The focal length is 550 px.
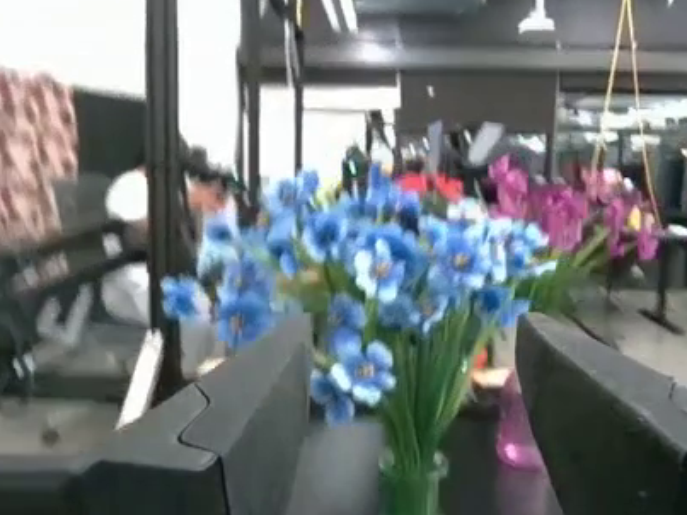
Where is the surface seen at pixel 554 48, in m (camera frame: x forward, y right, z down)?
(4.533, 1.793, -1.768)

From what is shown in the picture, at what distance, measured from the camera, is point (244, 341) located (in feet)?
1.16

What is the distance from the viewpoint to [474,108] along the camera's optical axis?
4654 millimetres

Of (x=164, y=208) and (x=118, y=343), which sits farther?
(x=118, y=343)

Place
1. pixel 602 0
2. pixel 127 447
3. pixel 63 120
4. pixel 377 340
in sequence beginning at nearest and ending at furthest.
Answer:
1. pixel 127 447
2. pixel 377 340
3. pixel 63 120
4. pixel 602 0

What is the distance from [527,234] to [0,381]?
81.0 cm

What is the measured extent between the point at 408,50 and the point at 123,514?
196.22 inches

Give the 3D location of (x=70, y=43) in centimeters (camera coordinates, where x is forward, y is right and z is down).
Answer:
(362.6, -175.4, -138.2)

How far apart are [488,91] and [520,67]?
1.116ft

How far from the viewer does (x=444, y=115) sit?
184.08 inches

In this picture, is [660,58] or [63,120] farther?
[660,58]

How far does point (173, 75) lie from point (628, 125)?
485.4 centimetres

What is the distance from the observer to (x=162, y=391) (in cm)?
81.1

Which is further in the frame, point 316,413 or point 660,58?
point 660,58

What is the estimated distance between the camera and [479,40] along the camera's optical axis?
15.012 ft

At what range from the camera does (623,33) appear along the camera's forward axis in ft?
14.61

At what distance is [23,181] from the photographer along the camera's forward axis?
134.37 inches

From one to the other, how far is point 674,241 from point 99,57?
173.03 inches

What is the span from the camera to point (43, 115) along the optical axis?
3.50m

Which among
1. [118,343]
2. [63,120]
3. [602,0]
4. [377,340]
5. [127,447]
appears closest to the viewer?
[127,447]

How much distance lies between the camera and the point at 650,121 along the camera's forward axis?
15.255ft

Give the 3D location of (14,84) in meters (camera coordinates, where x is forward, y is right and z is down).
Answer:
(3.330, -1.932, -1.021)

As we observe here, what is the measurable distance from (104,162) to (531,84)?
3408 mm
